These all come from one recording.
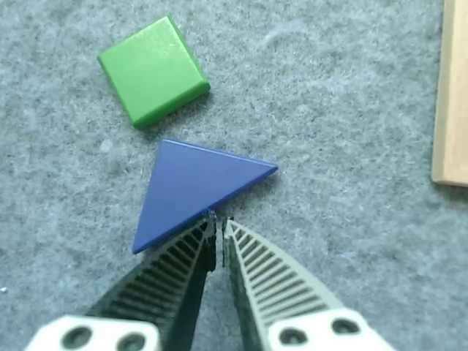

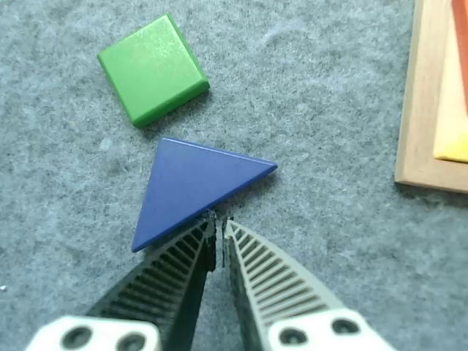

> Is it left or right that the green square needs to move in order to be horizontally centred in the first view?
right
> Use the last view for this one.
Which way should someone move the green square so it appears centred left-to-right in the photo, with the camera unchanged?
right
